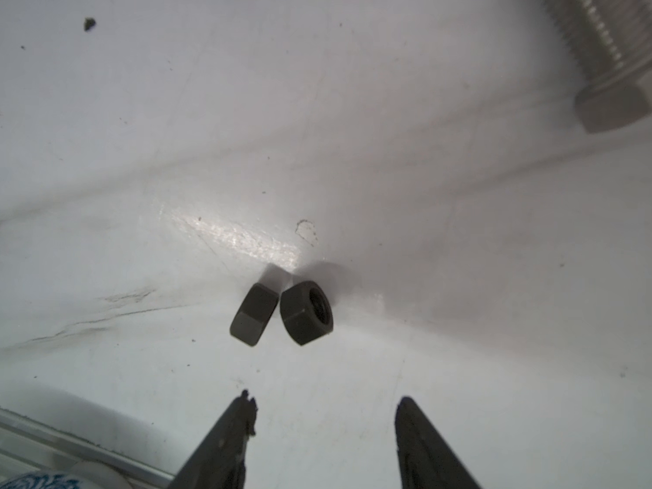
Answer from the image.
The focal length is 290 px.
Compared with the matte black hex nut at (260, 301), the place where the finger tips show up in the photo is lower.
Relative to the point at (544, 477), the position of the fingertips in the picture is higher.
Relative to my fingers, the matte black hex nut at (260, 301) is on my left.
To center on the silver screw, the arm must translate right.
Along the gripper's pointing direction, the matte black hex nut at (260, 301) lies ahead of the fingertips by 1.2 inches.
